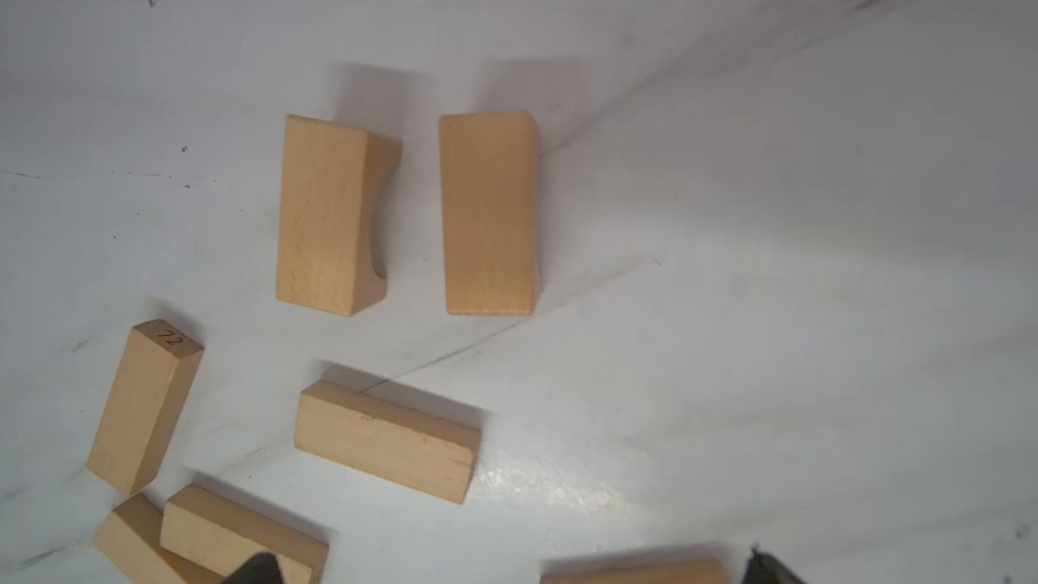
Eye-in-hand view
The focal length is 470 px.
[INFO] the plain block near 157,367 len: 79 mm
